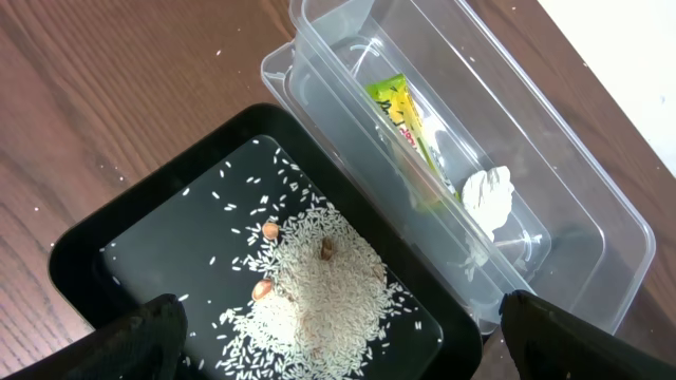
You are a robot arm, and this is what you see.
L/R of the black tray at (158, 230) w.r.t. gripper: Left
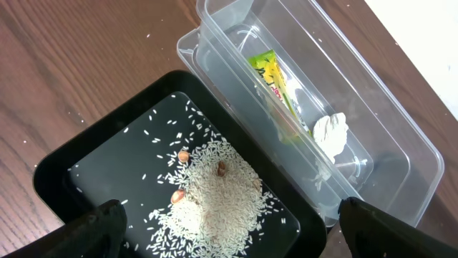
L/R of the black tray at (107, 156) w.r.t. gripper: Left
